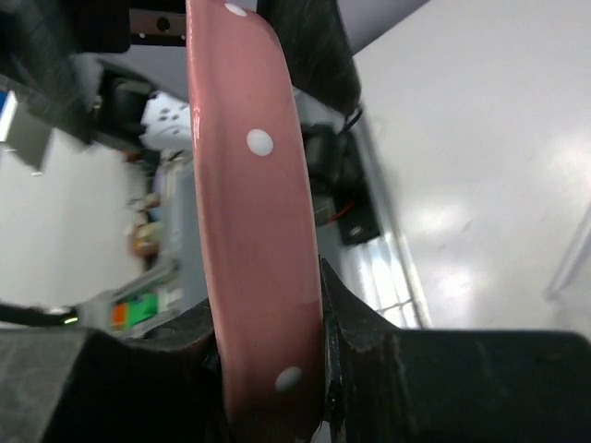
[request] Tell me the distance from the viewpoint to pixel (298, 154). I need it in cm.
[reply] 9.3 cm
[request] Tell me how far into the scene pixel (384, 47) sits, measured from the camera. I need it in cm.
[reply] 63.4 cm
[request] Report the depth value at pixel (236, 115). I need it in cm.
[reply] 8.5 cm
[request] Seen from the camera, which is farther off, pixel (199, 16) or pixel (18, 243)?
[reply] pixel (18, 243)
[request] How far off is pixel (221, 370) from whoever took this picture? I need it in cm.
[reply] 7.4 cm
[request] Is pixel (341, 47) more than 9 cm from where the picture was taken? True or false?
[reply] true
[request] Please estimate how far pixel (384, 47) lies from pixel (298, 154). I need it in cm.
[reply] 62.9 cm
